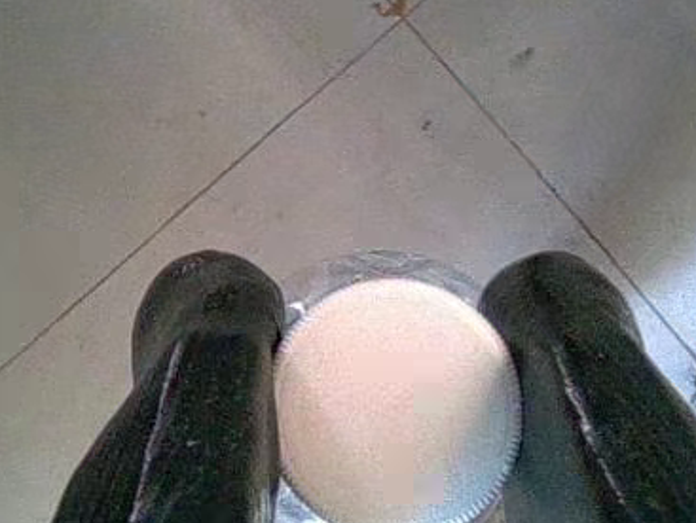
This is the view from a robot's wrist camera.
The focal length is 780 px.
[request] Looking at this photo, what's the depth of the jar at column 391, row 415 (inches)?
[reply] 3.3 inches
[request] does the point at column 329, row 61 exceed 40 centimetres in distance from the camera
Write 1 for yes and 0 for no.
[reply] 1
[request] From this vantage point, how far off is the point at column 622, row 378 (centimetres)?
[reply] 7.1 centimetres
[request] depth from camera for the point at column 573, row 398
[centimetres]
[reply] 7.1 centimetres
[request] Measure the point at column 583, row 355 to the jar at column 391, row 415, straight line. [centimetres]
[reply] 2.1 centimetres
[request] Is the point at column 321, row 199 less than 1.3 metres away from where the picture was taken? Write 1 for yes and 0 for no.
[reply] 1
